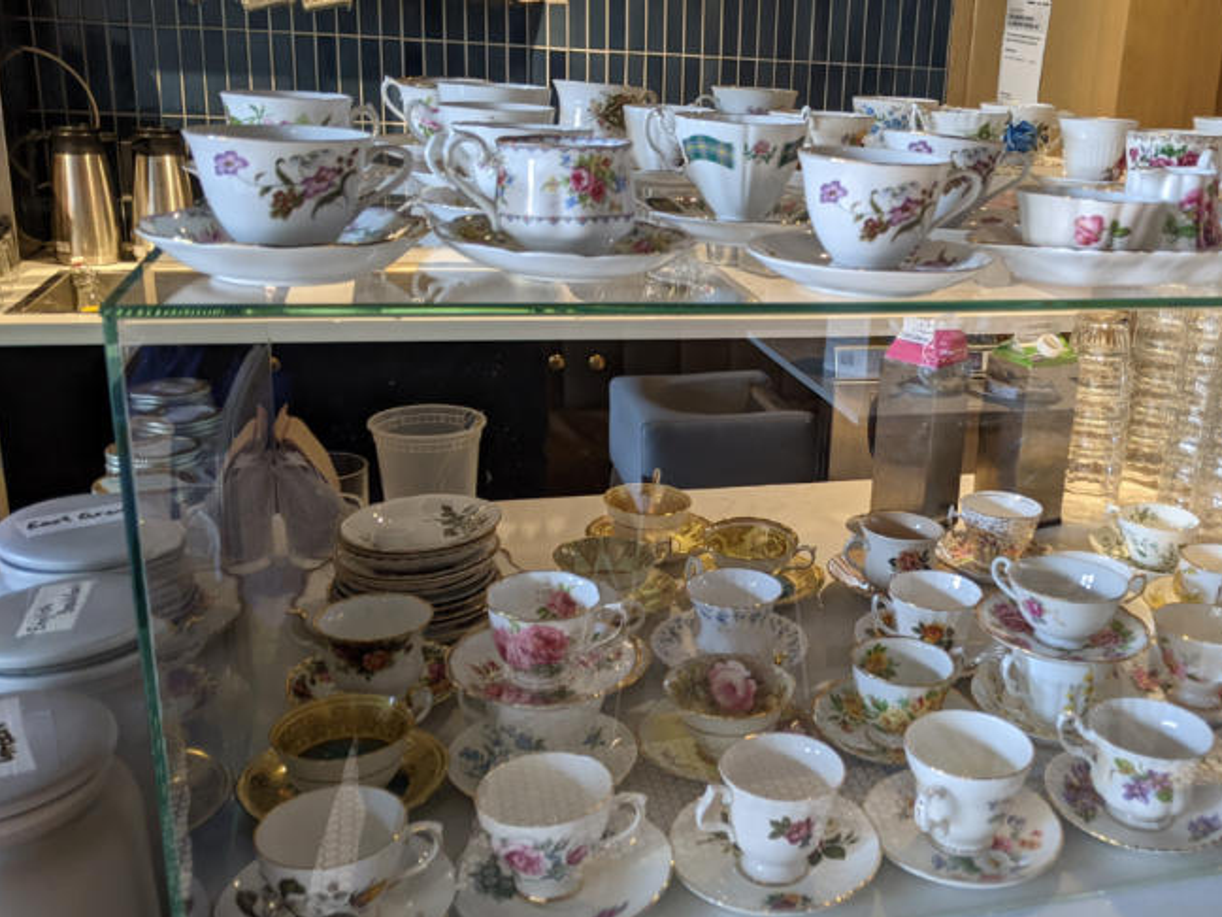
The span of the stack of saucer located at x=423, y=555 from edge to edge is 12.2 cm.
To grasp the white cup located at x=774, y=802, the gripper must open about 7.9 cm.
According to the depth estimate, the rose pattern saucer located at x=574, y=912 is 109.0 cm from the camera.
